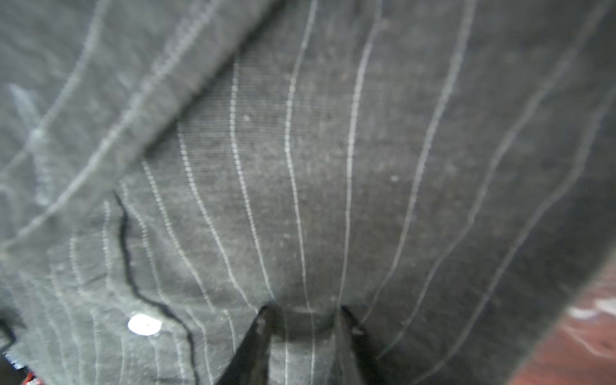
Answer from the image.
direct distance the cloth at (x=317, y=167)–the point at (x=446, y=152) - 0.038 m
measured depth of the cloth at (x=317, y=167) - 0.068 m
the point at (x=314, y=246) range from camera - 0.079 m
the point at (x=53, y=176) distance to camera - 0.068 m
